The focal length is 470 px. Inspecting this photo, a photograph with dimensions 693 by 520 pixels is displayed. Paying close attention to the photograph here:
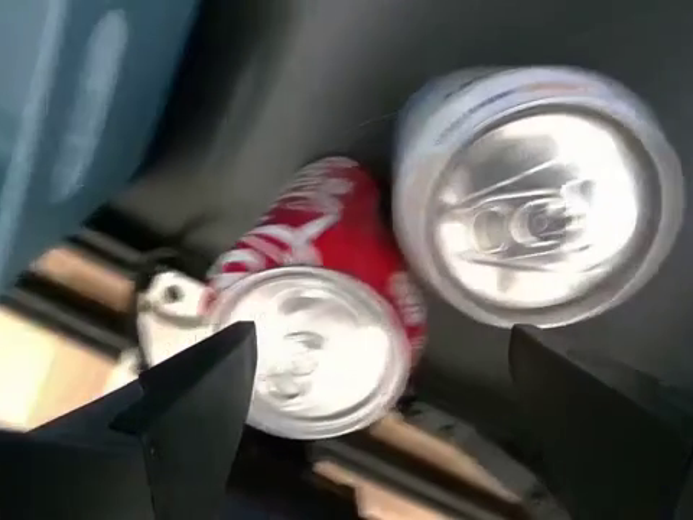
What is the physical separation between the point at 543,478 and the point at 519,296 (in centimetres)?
16.3

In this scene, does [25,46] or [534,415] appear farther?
[25,46]

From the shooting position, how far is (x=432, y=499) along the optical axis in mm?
284

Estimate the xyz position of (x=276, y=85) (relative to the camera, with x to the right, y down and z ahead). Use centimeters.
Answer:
(-3.2, -7.8, 21.0)

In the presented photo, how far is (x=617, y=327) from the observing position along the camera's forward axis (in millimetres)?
247

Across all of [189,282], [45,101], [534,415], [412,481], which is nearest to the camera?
[534,415]

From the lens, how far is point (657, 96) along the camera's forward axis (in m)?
0.198

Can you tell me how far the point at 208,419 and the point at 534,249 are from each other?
0.097 meters

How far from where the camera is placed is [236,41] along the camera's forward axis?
203 mm

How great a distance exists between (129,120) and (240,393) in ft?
0.454

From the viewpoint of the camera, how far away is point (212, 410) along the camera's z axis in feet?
0.262

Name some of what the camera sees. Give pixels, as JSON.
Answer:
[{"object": "red can", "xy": [312, 340]}]

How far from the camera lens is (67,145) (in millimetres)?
145

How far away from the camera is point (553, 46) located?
0.636 ft

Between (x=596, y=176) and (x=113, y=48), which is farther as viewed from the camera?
(x=113, y=48)

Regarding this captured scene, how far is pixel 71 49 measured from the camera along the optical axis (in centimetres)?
12.3

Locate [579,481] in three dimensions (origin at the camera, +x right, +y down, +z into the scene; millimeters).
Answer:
(40, 38, 80)

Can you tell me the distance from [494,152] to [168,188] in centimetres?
17.1
